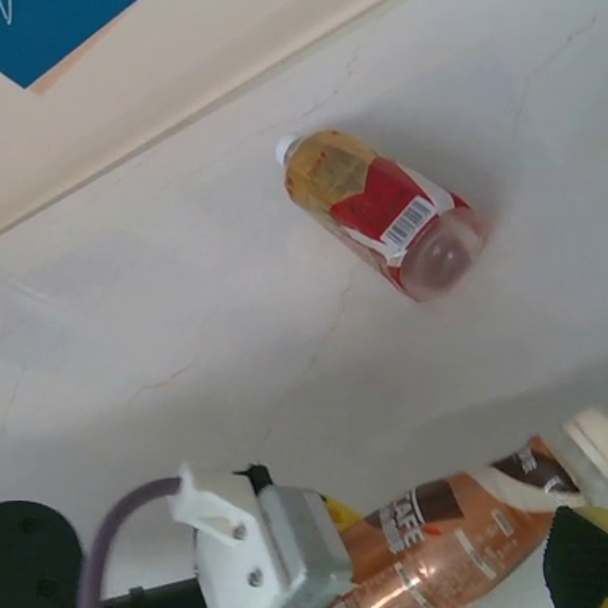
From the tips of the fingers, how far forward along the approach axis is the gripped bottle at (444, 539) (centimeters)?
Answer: About 12.9 centimeters
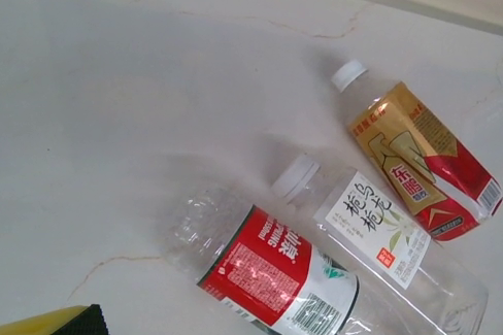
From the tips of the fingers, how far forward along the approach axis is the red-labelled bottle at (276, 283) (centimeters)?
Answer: About 12.7 centimeters
